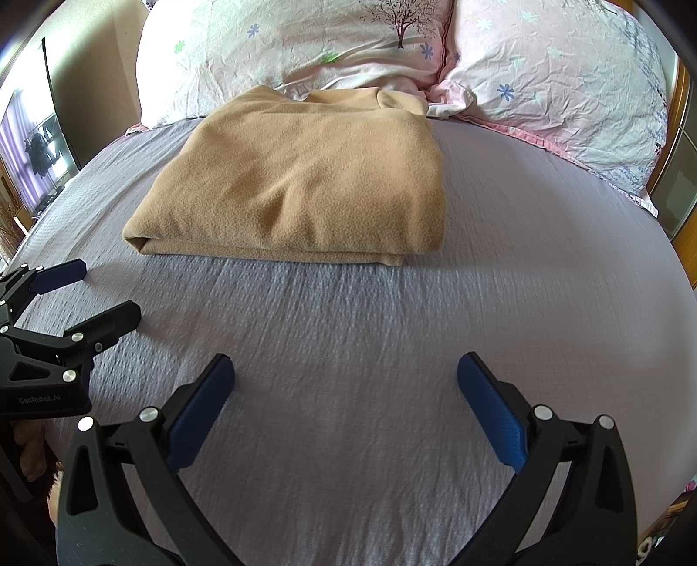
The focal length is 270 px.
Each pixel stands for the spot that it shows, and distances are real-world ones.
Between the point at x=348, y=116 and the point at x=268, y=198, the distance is 8.6 cm.
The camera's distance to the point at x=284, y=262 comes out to 14.7 cm.
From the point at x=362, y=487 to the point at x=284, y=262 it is 12.0 cm.
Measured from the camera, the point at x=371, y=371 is 11.2 cm away.
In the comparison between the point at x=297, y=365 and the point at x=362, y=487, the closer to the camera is the point at x=362, y=487.
